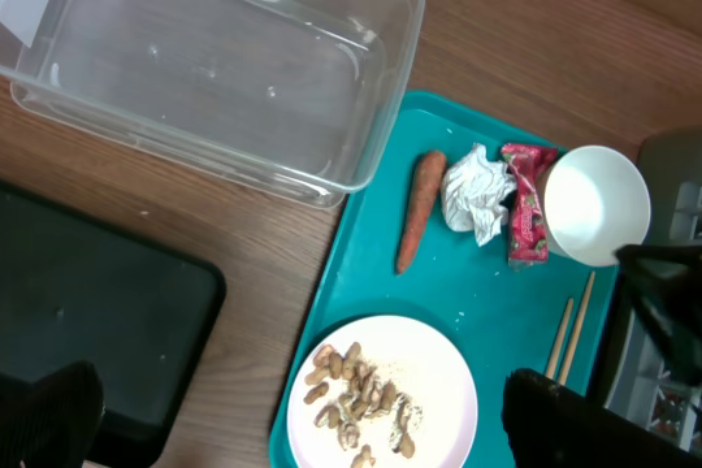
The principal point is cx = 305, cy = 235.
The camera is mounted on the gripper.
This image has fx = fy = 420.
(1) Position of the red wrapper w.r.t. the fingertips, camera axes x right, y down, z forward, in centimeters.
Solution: 22.6, -10.8, 32.4
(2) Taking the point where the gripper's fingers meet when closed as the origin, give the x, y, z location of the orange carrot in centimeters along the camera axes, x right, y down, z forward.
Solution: 12.4, -10.0, 31.4
